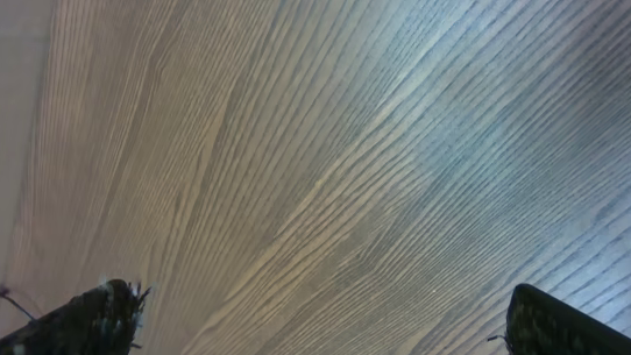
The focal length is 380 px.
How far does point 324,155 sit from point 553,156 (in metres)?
0.179

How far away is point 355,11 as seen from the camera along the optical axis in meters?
0.286

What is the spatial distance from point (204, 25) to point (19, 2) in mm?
236

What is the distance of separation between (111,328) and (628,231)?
306 millimetres

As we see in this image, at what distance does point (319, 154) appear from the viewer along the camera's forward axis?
0.342 m

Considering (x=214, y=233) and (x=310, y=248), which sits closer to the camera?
(x=310, y=248)

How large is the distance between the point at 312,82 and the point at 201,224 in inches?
8.90

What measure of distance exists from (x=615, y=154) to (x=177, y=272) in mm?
479

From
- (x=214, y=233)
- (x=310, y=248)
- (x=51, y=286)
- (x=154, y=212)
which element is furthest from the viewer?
(x=51, y=286)

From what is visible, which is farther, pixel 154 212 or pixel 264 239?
pixel 154 212

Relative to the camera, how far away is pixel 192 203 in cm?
44.3

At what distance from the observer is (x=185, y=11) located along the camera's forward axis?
35.9 centimetres

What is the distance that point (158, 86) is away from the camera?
40.8 cm

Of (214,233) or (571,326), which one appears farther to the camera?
(214,233)

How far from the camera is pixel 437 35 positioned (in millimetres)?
264

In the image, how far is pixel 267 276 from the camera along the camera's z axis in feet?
1.397

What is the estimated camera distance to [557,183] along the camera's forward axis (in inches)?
10.25

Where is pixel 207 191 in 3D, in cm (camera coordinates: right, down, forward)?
(-12.0, 1.5, 42.5)

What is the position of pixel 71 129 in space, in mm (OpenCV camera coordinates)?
(-324, -64, 506)

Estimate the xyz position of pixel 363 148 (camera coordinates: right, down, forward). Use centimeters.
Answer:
(4.1, -2.5, 32.1)

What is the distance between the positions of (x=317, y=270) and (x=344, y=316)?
55 millimetres

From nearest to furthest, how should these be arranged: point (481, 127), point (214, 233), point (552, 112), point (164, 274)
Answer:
point (552, 112), point (481, 127), point (214, 233), point (164, 274)

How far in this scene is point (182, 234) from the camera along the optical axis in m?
0.471
